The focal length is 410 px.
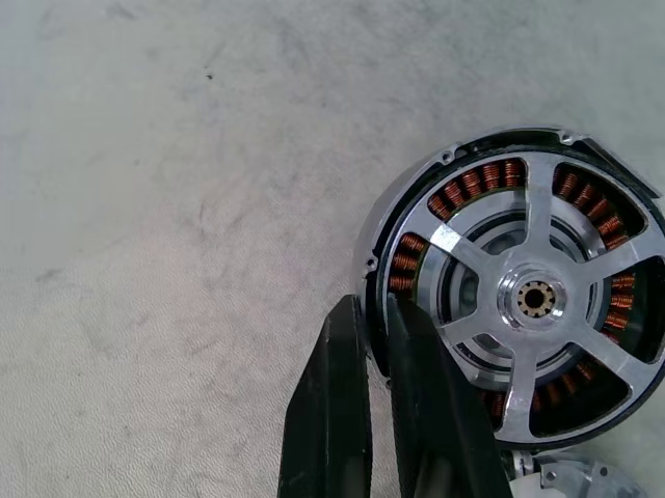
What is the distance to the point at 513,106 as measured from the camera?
0.479ft

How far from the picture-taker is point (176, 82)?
0.136 meters

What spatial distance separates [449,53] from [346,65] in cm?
3.9

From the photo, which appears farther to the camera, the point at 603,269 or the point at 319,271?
the point at 319,271

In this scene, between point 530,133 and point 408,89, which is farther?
point 408,89

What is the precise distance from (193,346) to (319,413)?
0.066 m

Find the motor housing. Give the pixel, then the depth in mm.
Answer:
(520,301), 91 mm

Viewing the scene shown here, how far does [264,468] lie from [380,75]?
0.132 metres

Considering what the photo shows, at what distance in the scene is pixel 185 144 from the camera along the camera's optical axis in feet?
0.431

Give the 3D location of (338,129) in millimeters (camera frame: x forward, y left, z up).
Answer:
(138, -4, 40)

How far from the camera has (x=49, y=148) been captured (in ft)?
0.421

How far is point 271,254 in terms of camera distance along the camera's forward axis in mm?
127

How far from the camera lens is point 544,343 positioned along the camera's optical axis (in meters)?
0.092

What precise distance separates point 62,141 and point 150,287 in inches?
2.21

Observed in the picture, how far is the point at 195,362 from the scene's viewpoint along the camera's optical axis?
119 millimetres

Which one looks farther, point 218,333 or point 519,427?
point 218,333

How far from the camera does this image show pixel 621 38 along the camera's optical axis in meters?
0.156

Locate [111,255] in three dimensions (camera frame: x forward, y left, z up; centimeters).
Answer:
(12.3, 6.5, -0.2)
